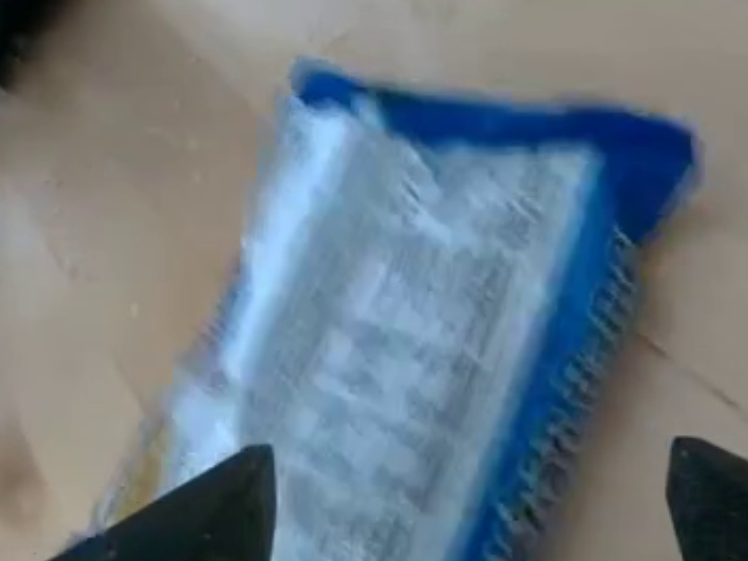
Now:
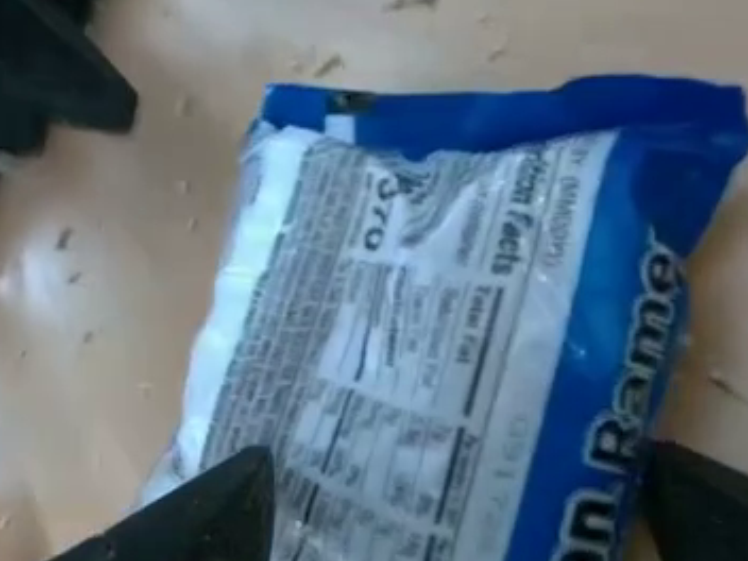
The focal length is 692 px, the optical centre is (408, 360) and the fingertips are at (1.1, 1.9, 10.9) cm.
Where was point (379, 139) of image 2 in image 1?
[397, 127]
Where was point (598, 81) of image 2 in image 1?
[590, 115]
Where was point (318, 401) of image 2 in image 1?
[349, 335]
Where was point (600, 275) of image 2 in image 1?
[579, 255]
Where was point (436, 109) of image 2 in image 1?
[455, 112]
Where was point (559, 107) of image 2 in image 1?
[558, 126]
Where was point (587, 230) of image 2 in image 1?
[573, 220]
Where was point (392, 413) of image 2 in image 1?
[416, 349]
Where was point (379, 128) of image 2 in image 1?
[405, 119]
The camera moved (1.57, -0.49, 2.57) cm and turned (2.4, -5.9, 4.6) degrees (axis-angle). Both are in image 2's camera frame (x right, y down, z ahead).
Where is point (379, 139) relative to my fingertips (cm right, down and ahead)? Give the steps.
In image 1: (397, 127)
Lens distortion: small
Corrected for the turn = (397, 127) rotated by (-2.4, 5.9, -4.6) degrees = (451, 157)
Parallax in x = 451 - 379 = 72 px
Pixels from centre = 451 - 408 = 43 px
Depth = (focal length × move right - pixels from centre × move ahead) / parallax = (692 × 1.57 - 43 × 2.57) / 72 = (1086.44 - 110.51) / 72 = 975.93 / 72 = 13.6 cm
Right of the camera = (x - centre x) × depth / focal length = (379 - 408) × 13.6 / 692 = -0.6 cm
Down from the camera = (y - centre y) × depth / focal length = (139 - 360) × 13.6 / 692 = -4.3 cm
Offset = (right, down, depth) - fingertips = (-0.6, -4.3, 13.6) - (1.1, 1.9, 10.9) = (-1.7, -6.2, 2.7) cm
Would closing now pinch that exact spot? no
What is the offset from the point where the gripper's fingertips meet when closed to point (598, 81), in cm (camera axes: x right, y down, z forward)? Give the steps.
In image 1: (590, 115)
Lens distortion: small
Corrected for the turn = (590, 115) rotated by (-2.4, 5.9, -4.6) degrees = (645, 123)
Parallax in x = 645 - 598 = 47 px
Pixels from centre = 645 - 408 = 237 px
Depth = (focal length × move right - pixels from centre × move ahead) / parallax = (692 × 1.57 - 237 × 2.57) / 47 = (1086.44 - 609.09) / 47 = 477.35 / 47 = 10.2 cm
Right of the camera = (x - centre x) × depth / focal length = (598 - 408) × 10.2 / 692 = 2.8 cm
Down from the camera = (y - centre y) × depth / focal length = (81 - 360) × 10.2 / 692 = -4.1 cm
Offset = (right, down, depth) - fingertips = (2.8, -4.1, 10.2) - (1.1, 1.9, 10.9) = (1.7, -6.0, -0.7) cm
Would closing now pinch that exact spot? no
